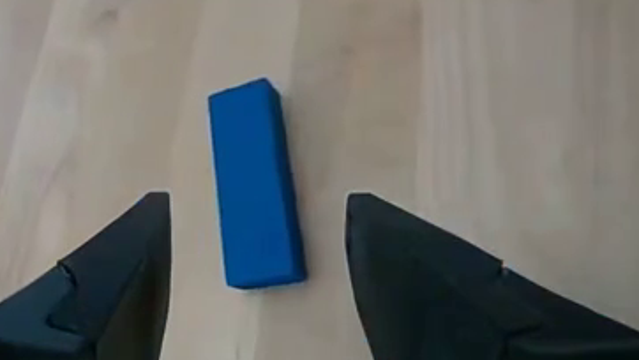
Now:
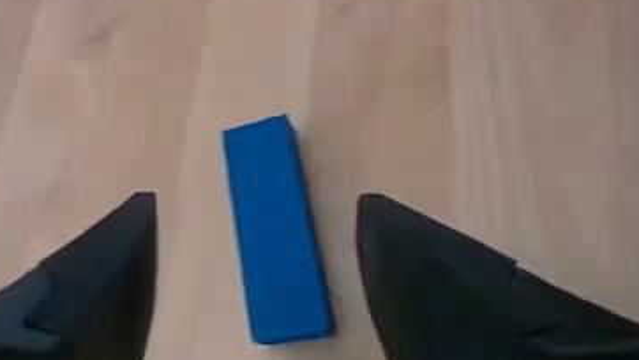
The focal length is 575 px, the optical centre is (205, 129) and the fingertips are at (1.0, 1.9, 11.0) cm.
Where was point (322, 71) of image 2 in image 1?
[304, 38]
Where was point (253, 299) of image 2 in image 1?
[227, 247]
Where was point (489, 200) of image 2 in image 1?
[452, 157]
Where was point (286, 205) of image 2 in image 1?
[261, 162]
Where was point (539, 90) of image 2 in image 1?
[505, 50]
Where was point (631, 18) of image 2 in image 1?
out of view
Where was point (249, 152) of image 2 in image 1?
[232, 115]
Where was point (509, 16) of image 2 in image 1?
out of view
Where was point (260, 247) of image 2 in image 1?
[236, 201]
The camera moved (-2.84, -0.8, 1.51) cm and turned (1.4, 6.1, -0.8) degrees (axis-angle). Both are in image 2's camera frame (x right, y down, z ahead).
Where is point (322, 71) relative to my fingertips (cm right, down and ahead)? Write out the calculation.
Match in image 1: (304, 38)
Lens distortion: small
Without the rotation = (304, 38) rotated by (-1.4, -6.1, 0.8) degrees = (243, 54)
Parallax in x = 243 - 322 = -79 px
Pixels from centre = 243 - 205 = 38 px
Depth = (focal length × move right - pixels from centre × move ahead) / parallax = (575 × (-2.84) - 38 × 1.51) / (-79) = (-1633 - 57.38) / (-79) = -1690.38 / (-79) = 21.4 cm
Right of the camera = (x - centre x) × depth / focal length = (322 - 205) × 21.4 / 575 = 4.4 cm
Down from the camera = (y - centre y) × depth / focal length = (71 - 129) × 21.4 / 575 = -2.2 cm
Offset = (right, down, depth) - fingertips = (4.4, -2.2, 21.4) - (1.0, 1.9, 11.0) = (3.4, -4.1, 10.4) cm
Would the fingertips close on that exact spot? no
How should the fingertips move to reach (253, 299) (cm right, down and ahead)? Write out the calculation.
Match in image 1: (227, 247)
Lens distortion: small
Without the rotation = (227, 247) rotated by (-1.4, -6.1, 0.8) degrees = (164, 262)
Parallax in x = 164 - 253 = -89 px
Pixels from centre = 164 - 205 = -41 px
Depth = (focal length × move right - pixels from centre × move ahead) / parallax = (575 × (-2.84) - (-41) × 1.51) / (-89) = (-1633 - (-61.91)) / (-89) = -1571.09 / (-89) = 17.7 cm
Right of the camera = (x - centre x) × depth / focal length = (253 - 205) × 17.7 / 575 = 1.5 cm
Down from the camera = (y - centre y) × depth / focal length = (299 - 129) × 17.7 / 575 = 5.2 cm
Offset = (right, down, depth) - fingertips = (1.5, 5.2, 17.7) - (1.0, 1.9, 11.0) = (0.5, 3.3, 6.7) cm
Would the fingertips close on that exact spot? no
